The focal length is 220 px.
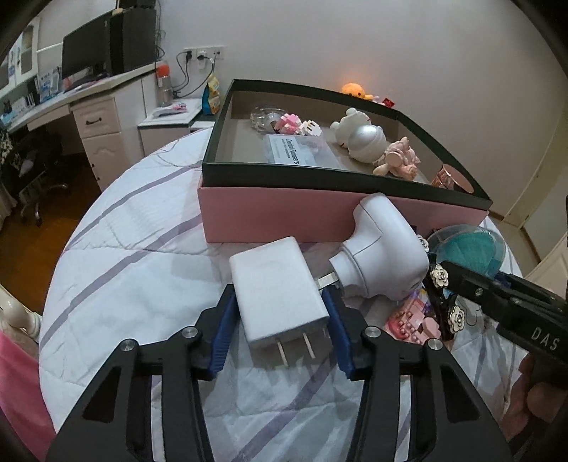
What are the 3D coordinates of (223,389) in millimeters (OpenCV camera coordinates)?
(-27, 76, 85)

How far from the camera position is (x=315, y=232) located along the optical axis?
144 mm

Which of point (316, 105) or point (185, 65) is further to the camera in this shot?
point (185, 65)

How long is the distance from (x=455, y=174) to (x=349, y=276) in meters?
0.176

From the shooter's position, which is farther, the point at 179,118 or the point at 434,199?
the point at 179,118

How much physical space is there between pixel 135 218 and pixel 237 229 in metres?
0.085

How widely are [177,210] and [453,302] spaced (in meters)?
0.199

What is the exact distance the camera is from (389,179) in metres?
0.118

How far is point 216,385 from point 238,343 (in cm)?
2.6

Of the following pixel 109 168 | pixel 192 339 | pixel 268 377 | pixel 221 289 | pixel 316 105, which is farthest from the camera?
pixel 109 168

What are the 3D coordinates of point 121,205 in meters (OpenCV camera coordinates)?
(-0.131, -0.023, 0.147)

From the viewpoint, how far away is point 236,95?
25.7 cm

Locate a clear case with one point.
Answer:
[302, 151]

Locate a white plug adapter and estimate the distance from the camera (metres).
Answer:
[279, 290], 0.102 metres

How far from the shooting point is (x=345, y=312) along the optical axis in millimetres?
89

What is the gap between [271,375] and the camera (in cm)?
9.3

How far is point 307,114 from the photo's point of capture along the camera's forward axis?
293 millimetres

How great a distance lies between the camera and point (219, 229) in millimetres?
132

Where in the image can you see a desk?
(82, 103)

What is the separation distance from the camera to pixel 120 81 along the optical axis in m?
0.585
